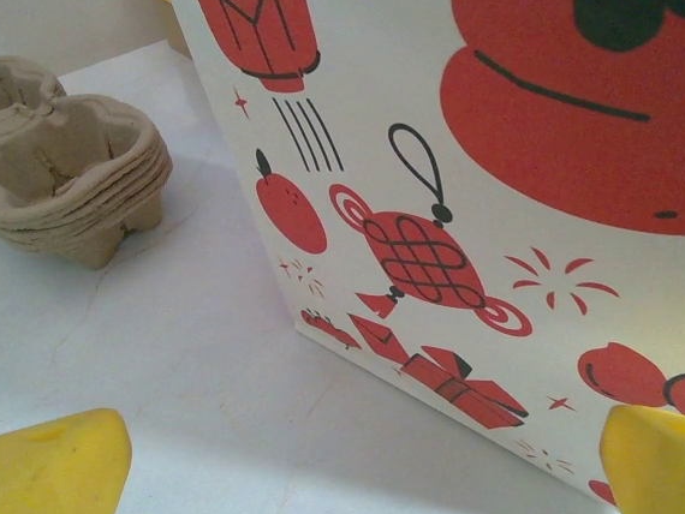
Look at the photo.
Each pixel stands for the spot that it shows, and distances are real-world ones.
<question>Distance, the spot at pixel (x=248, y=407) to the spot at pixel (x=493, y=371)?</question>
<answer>Roughly 0.129 meters.</answer>
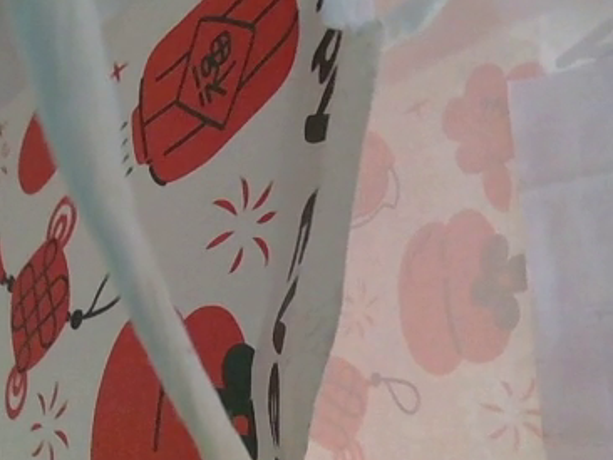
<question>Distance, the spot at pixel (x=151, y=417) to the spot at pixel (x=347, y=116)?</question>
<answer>Roughly 0.078 meters.</answer>
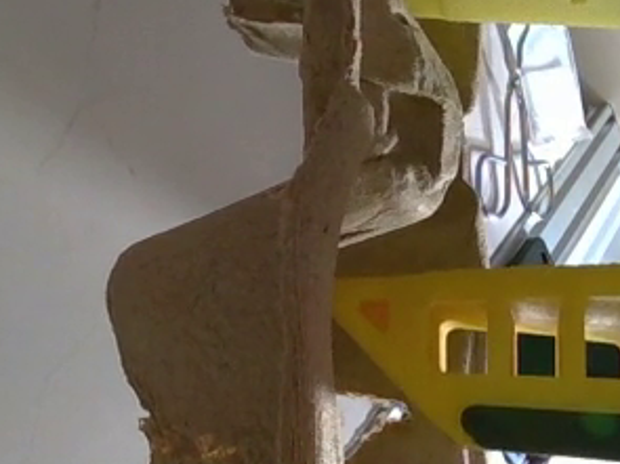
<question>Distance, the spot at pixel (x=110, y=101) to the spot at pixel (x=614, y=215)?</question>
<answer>Roughly 0.525 meters.</answer>
